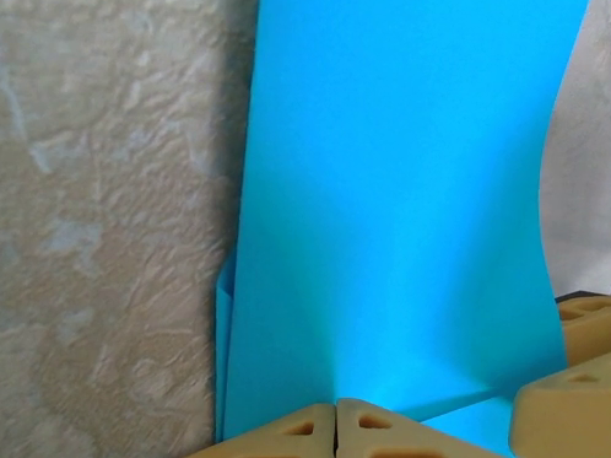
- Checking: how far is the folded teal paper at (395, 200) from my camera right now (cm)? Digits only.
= 9.1
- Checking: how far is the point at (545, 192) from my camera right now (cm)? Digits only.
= 14.9
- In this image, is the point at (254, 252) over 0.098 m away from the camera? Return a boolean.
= false
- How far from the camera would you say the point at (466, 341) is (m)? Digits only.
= 0.118
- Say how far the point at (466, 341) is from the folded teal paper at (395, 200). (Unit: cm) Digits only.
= 4.9
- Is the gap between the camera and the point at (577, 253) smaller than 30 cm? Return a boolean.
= true
